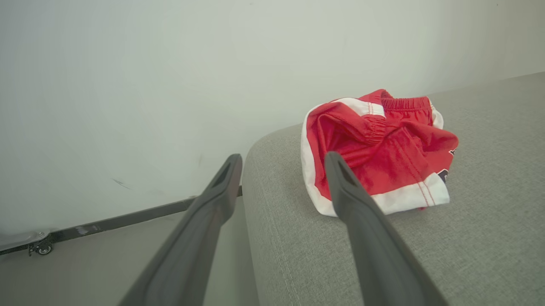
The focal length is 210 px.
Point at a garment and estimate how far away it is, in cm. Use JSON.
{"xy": [381, 130], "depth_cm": 21.7}
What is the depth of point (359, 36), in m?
0.630
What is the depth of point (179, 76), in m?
0.589
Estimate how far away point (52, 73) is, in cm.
51.8
